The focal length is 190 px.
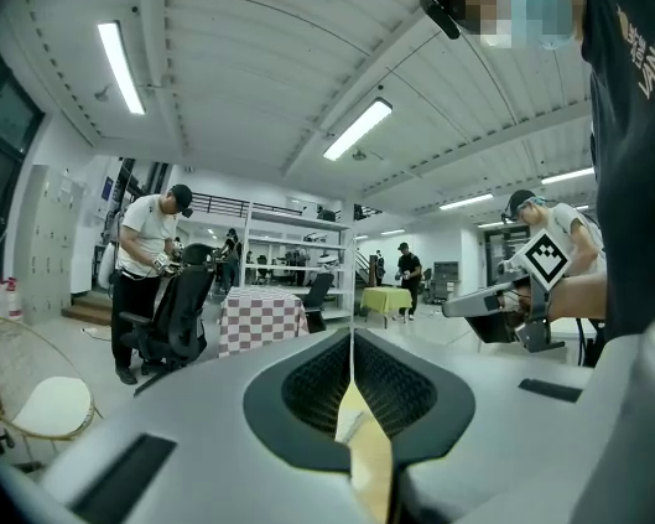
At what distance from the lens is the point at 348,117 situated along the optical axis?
73.22 inches

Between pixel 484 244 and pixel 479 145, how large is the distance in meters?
3.807

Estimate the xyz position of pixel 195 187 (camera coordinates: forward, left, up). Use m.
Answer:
(6.744, 5.647, 2.927)

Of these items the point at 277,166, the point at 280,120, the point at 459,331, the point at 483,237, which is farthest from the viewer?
the point at 483,237

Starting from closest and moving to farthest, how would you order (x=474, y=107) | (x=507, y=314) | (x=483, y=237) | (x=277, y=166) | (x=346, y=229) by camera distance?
(x=507, y=314)
(x=474, y=107)
(x=277, y=166)
(x=346, y=229)
(x=483, y=237)

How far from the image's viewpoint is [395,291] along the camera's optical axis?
3.177m

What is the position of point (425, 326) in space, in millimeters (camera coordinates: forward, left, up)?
(3109, -1757, -1230)

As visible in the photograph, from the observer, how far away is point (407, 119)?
5.949 ft

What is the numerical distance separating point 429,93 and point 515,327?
93.26 inches

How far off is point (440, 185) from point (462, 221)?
1.762 meters

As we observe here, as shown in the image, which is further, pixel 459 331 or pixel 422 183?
pixel 422 183

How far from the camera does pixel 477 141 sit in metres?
1.822

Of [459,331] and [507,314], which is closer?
[507,314]

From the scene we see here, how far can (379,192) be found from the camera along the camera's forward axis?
382.0 centimetres

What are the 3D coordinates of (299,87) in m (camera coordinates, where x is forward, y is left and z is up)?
(1.530, 0.372, 1.872)

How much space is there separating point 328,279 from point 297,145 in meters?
2.197

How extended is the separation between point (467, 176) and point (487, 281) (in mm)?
3394

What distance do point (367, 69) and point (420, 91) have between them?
2.246 ft

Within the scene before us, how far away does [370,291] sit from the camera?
3480mm

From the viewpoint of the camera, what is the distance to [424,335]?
105.82 inches

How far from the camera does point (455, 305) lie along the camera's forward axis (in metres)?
0.232

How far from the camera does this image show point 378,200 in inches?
172.07

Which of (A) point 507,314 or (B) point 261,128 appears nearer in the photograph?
(A) point 507,314
